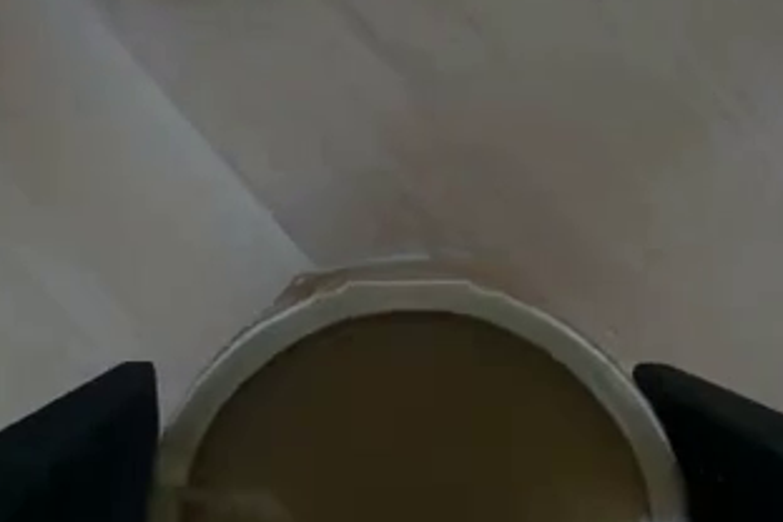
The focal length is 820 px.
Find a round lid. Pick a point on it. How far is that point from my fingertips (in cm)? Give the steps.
Where the fingertips would meet: pixel (395, 393), depth ~ 10.9 cm
Round lid: pixel (417, 465), depth ~ 8.7 cm
Ahead = object depth - fingertip depth = 8.7 - 10.9 = -2.2 cm
Right of the fingertips ~ 0.0 cm
Down from the fingertips ~ 0.4 cm
Total distance = sqrt(ahead**2 + right**2 + down**2) = sqrt((-2.2)**2 + 0.0**2 + 0.4**2) = 2.2 cm
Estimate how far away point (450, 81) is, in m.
0.191
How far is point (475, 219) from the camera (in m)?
0.193
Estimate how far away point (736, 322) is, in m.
0.189
